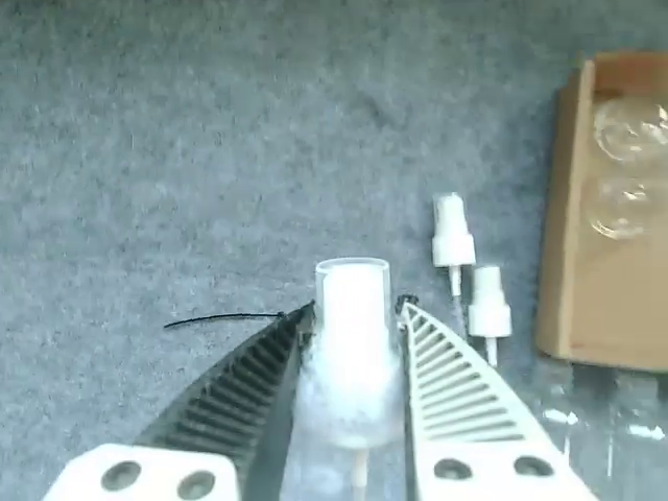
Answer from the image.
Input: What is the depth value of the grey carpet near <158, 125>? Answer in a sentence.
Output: The grey carpet near <158, 125> sits 29.4 centimetres from the camera.
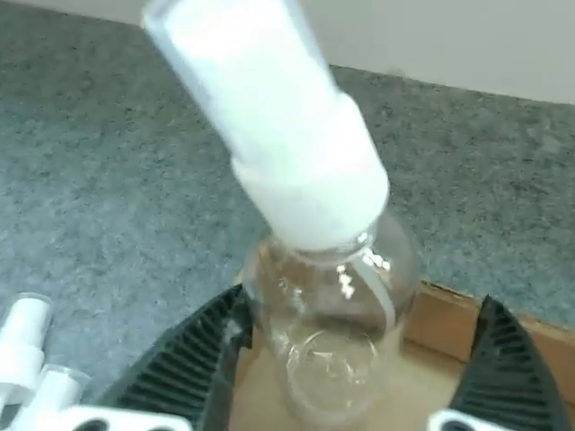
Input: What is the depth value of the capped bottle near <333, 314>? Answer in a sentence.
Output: The capped bottle near <333, 314> sits 8.5 centimetres from the camera.
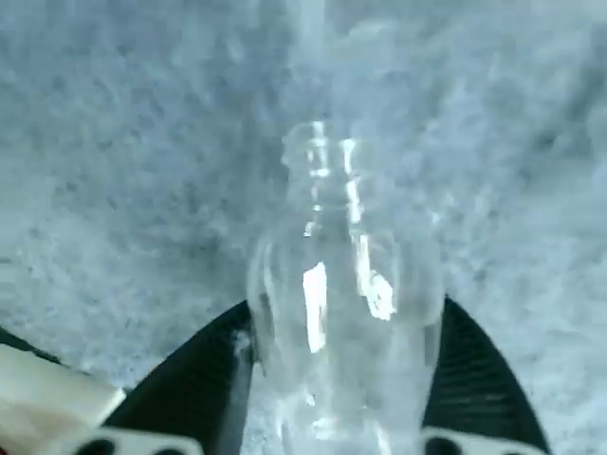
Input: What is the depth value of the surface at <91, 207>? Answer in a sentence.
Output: The surface at <91, 207> sits 11.3 centimetres from the camera.
